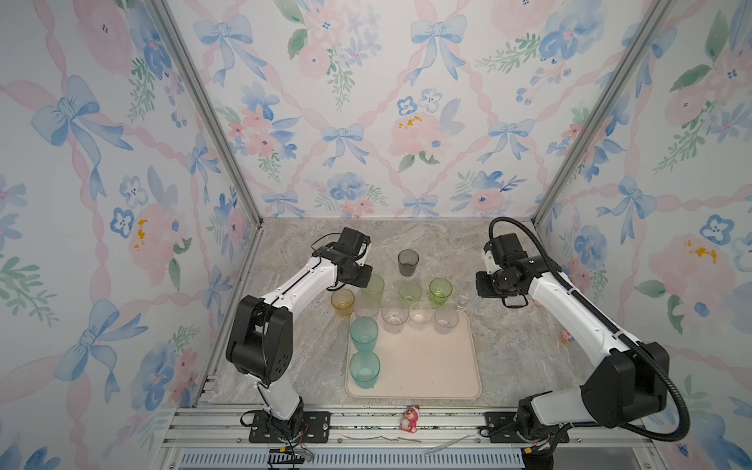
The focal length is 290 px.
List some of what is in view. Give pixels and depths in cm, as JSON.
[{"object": "clear smooth cup", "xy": [394, 315], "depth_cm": 95.5}, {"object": "clear textured cup", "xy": [420, 313], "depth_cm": 95.0}, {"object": "bright green cup", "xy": [440, 290], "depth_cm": 101.8}, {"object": "smoky grey cup", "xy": [407, 259], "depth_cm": 110.8}, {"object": "clear cup", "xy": [467, 297], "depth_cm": 99.9}, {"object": "clear cup", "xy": [452, 272], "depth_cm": 108.4}]
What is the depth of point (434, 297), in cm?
93.6
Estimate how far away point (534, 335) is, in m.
0.93
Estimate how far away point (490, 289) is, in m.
0.76
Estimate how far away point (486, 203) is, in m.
1.23
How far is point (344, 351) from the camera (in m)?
0.89
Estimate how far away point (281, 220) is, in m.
1.25
